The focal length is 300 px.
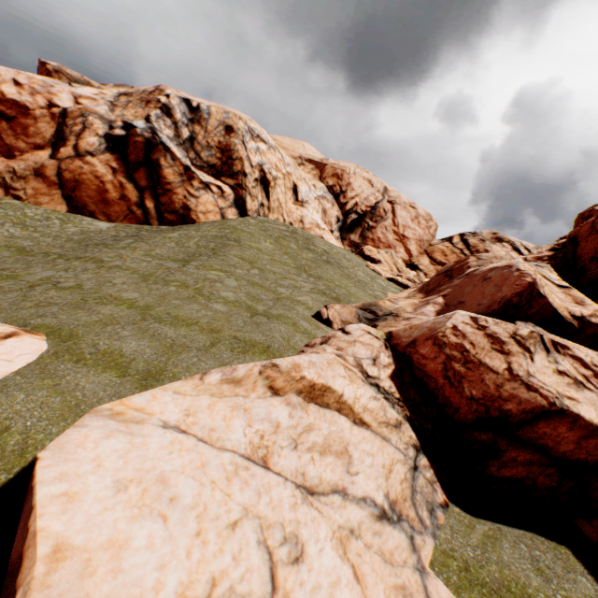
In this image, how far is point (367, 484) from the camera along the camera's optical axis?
6855 mm

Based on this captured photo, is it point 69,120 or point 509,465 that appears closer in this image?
point 509,465

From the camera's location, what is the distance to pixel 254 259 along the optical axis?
69.8 ft

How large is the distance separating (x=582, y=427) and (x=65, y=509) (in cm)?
1076

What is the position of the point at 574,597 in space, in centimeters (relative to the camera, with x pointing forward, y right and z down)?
(592, 545, 591)

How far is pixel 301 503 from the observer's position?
19.1 ft

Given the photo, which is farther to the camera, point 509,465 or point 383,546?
point 509,465

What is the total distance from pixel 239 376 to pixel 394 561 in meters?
5.12

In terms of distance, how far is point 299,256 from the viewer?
998 inches

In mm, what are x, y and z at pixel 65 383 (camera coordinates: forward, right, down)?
(7316, -5705, 2069)

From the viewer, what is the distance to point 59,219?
24.6 m

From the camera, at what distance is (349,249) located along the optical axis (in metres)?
55.0

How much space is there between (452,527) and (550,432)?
11.7 ft

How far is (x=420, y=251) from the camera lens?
2290 inches

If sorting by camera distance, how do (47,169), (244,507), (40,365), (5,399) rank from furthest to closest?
(47,169) > (40,365) > (5,399) > (244,507)

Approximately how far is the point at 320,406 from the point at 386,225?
5328 centimetres

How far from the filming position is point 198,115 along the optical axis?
3094 cm

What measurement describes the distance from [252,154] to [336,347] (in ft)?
96.4

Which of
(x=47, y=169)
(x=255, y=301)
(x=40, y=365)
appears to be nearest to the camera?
(x=40, y=365)

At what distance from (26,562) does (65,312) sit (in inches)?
370

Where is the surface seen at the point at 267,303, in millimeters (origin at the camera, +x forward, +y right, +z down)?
(14945, -1565, 210)

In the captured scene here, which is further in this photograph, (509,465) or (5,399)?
(509,465)

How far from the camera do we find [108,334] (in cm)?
970
